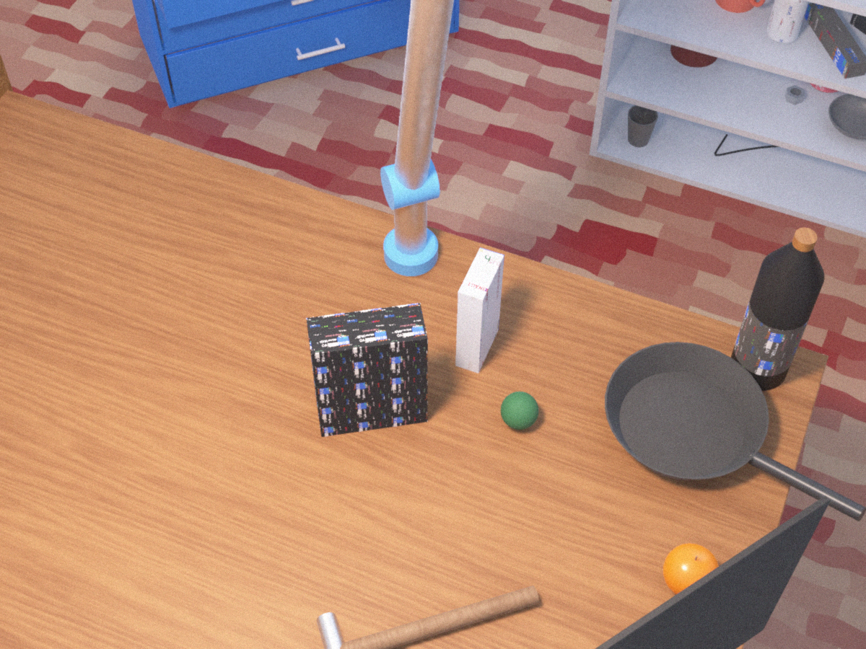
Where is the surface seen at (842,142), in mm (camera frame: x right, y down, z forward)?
(904, -402, 2838)

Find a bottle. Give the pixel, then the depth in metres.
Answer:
(779,310), 1.805 metres

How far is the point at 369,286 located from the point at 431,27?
588mm

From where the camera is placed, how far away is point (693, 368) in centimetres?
197.0

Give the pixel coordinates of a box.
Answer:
(369, 368)

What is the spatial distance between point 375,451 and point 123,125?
1.584 meters

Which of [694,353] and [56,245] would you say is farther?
[56,245]

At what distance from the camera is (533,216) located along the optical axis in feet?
9.799

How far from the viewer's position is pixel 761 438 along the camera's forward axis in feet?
6.106

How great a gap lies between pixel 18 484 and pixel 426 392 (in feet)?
1.983

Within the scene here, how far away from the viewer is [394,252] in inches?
81.72

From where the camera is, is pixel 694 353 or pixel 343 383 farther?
pixel 694 353

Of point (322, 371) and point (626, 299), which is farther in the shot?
point (626, 299)

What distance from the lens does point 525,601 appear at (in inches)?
68.07

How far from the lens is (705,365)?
1.963 m

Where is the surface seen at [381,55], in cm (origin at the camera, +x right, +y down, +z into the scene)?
(-13.3, -69.3, 331.4)

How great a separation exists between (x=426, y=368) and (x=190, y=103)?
163.6 centimetres

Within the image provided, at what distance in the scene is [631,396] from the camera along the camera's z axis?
1.948 meters

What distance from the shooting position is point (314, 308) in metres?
2.050
